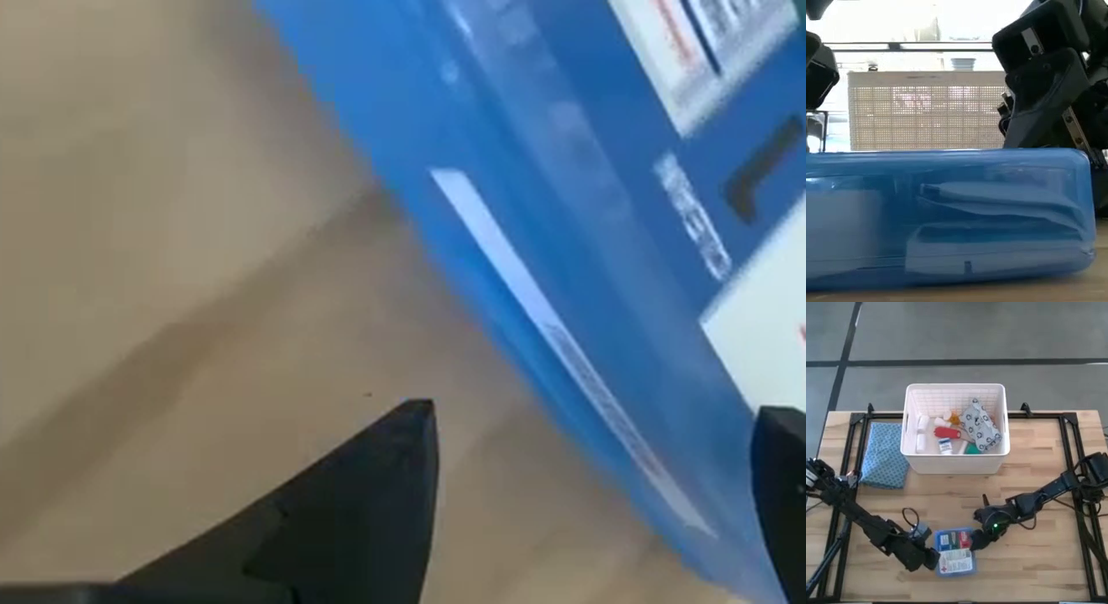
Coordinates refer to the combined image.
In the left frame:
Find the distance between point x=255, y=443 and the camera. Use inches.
4 inches
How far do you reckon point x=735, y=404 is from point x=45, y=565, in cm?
9 centimeters
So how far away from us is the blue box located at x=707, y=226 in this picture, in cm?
10 centimeters
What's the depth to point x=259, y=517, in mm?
72 millimeters
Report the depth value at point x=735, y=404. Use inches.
4 inches
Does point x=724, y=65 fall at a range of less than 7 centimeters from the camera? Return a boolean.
false
